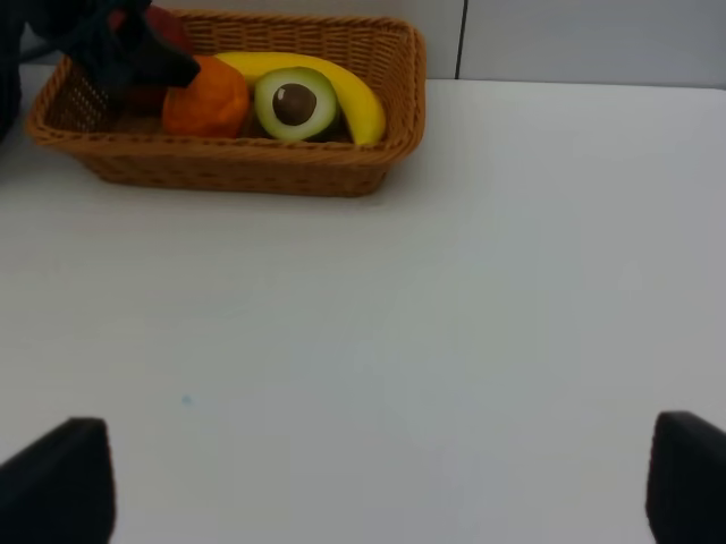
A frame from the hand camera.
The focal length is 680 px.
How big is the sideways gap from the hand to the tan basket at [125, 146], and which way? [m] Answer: Left 0.171 m
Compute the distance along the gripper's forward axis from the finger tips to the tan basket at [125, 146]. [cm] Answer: 39.1 cm
